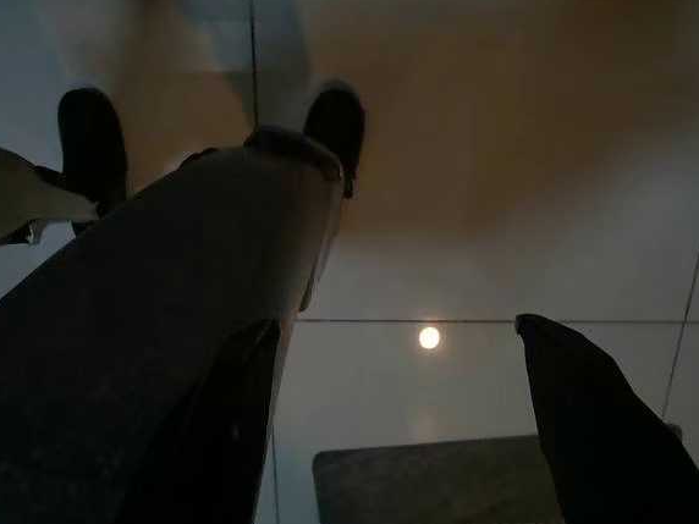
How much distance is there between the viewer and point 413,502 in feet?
2.393

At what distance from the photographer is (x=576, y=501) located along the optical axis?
0.276ft

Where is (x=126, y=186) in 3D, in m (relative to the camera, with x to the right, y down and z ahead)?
(-0.259, -0.088, 0.576)

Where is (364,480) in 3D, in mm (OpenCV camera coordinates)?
(22, 319, 720)

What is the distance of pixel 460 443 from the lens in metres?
0.700

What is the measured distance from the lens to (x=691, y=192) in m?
0.588

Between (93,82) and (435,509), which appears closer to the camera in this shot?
(93,82)

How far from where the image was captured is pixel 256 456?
0.299ft

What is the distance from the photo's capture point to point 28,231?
1.597 feet

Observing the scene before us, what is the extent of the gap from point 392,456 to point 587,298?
0.345 meters

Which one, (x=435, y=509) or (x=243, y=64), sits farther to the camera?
(x=435, y=509)

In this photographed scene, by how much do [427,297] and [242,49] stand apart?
362mm

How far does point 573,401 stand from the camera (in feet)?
0.282

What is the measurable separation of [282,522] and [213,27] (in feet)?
2.228

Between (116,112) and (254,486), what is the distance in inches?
22.13

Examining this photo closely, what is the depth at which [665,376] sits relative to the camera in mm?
668

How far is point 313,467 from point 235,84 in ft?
1.725

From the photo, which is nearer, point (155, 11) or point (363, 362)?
point (155, 11)

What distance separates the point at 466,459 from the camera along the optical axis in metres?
0.708

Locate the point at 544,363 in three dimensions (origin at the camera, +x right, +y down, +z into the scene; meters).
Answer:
(0.039, 0.020, 0.098)

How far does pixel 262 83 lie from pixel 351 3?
0.418ft
